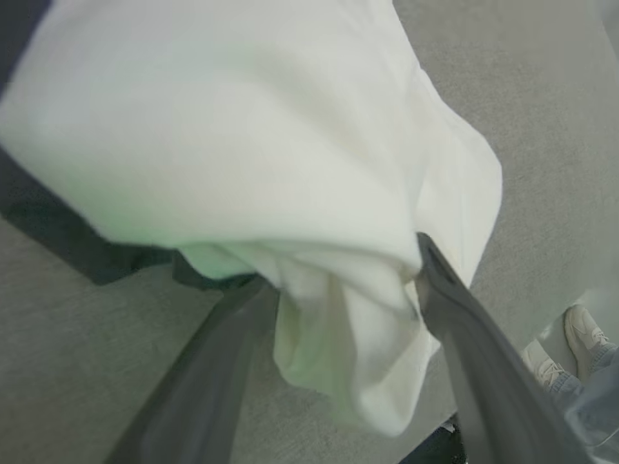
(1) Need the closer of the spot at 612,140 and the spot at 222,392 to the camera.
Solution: The spot at 222,392
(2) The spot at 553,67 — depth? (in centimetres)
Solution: 26.3 cm
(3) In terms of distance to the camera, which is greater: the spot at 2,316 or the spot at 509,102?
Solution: The spot at 509,102
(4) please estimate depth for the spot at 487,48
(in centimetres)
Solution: 22.4 cm
